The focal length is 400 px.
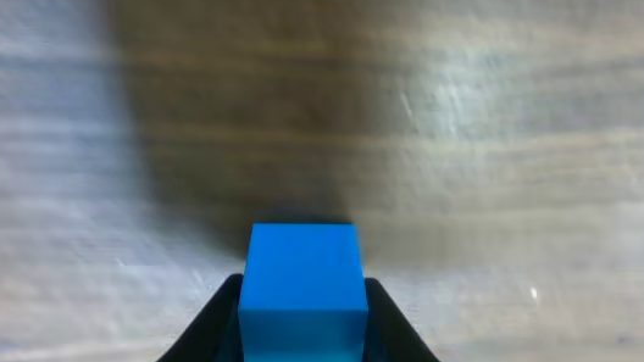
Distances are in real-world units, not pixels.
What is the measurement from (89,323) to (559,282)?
0.142 metres

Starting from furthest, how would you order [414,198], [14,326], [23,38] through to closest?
1. [14,326]
2. [414,198]
3. [23,38]

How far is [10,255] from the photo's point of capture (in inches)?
4.10

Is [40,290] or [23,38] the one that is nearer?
[23,38]

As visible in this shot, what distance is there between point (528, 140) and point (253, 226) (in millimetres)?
66

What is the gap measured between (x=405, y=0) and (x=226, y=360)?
0.071 meters

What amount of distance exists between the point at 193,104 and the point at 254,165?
0.063ft

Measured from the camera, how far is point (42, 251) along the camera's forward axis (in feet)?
0.340

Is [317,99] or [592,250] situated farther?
[592,250]

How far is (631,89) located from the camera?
0.279ft

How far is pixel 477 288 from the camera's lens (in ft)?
0.388

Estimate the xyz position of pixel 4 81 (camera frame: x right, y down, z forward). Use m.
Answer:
(-0.065, -0.020, 0.077)

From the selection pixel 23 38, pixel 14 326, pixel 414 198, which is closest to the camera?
pixel 23 38

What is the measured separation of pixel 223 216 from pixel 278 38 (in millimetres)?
46

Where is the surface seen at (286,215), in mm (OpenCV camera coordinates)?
(-9, 8, 99)

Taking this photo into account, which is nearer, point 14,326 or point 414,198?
point 414,198

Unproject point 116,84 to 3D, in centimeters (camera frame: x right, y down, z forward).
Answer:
(-4.2, -2.0, 7.9)

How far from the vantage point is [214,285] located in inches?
4.46

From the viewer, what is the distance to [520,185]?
0.098 meters

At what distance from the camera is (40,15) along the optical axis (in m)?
0.071

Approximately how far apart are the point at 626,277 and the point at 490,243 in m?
0.044

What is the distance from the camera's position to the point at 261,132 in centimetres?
8.6

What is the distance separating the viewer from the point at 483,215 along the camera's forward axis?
0.103m
